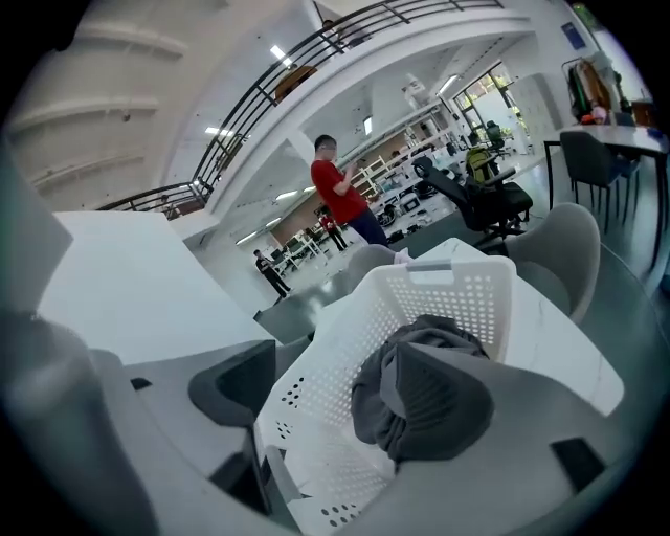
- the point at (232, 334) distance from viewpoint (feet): 3.6
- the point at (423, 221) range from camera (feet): 8.5
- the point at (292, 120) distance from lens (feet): 6.1
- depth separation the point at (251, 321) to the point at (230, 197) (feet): 4.7
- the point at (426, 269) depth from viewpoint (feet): 0.8
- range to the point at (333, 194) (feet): 4.7
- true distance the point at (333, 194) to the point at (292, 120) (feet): 5.5
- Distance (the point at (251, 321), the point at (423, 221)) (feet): 9.9
